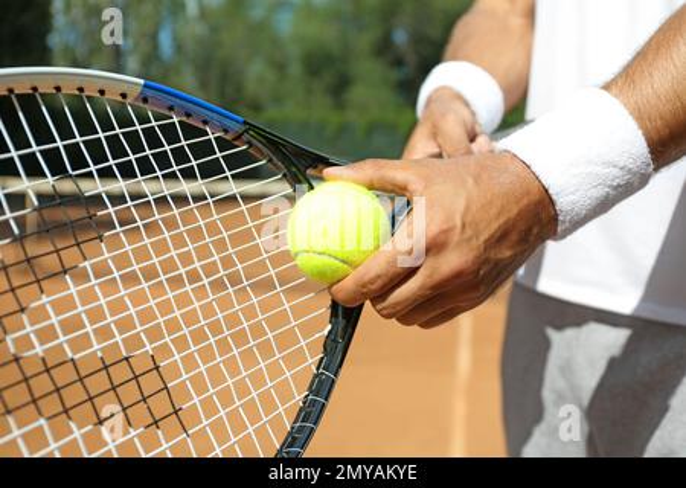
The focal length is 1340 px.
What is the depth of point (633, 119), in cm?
81.3
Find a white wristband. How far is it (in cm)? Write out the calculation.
Location: (584, 156)
Edges: (499, 147), (650, 157)
Apparent size = √((650 - 499)² + (157 - 147)²) = 151 px
Physical size ≈ 9.3 cm
Distance = focal length × physical size / apparent size = 1340 × 9.3 / 151 = 82.5 cm
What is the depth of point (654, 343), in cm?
98.0
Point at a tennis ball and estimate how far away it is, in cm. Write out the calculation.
Location: (336, 229)
Edges: (298, 266), (375, 195)
Apparent size = √((375 - 298)² + (266 - 195)²) = 105 px
Physical size ≈ 6.7 cm
Distance = focal length × physical size / apparent size = 1340 × 6.7 / 105 = 85.5 cm
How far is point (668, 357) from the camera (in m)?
0.968
